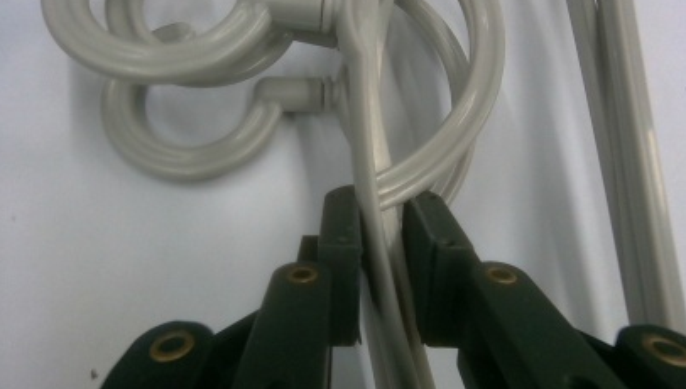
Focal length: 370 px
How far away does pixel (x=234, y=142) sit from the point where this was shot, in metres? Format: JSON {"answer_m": 0.127}
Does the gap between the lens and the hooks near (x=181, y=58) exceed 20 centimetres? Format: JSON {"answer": false}
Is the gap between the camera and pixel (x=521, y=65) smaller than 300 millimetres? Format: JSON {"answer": true}
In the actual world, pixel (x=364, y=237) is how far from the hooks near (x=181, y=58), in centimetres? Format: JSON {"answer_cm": 7.3}
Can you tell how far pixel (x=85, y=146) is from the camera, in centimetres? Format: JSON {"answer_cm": 12.8}
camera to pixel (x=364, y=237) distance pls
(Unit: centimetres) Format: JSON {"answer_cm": 8.8}
